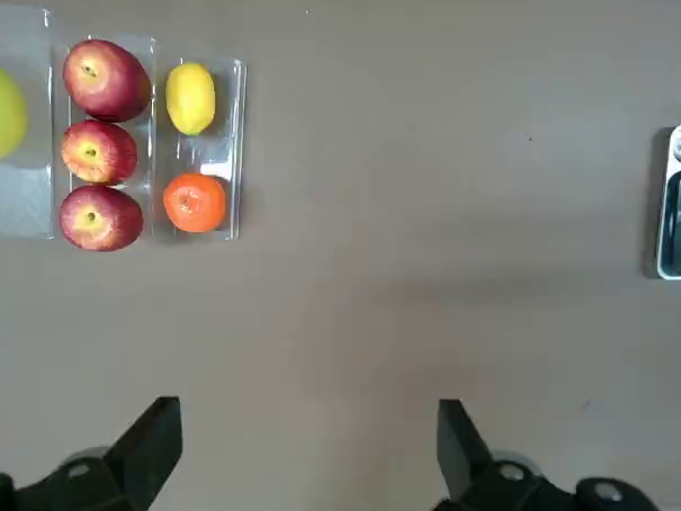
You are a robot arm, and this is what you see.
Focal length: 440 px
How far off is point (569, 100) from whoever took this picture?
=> about 0.575 m
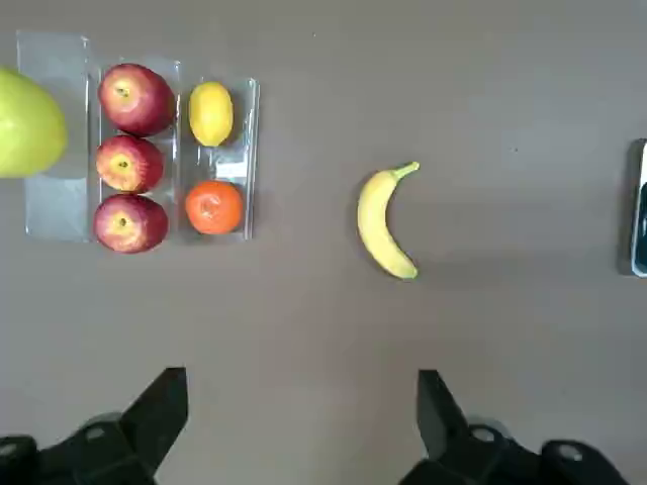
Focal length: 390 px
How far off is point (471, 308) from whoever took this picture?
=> about 0.611 m
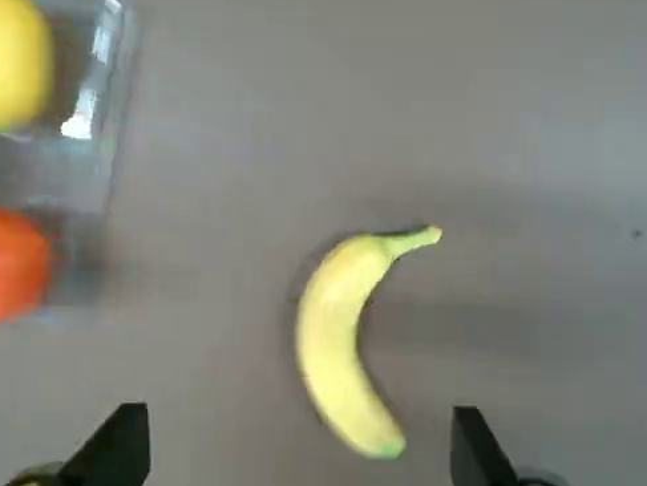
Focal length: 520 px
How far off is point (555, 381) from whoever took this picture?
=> about 0.373 m
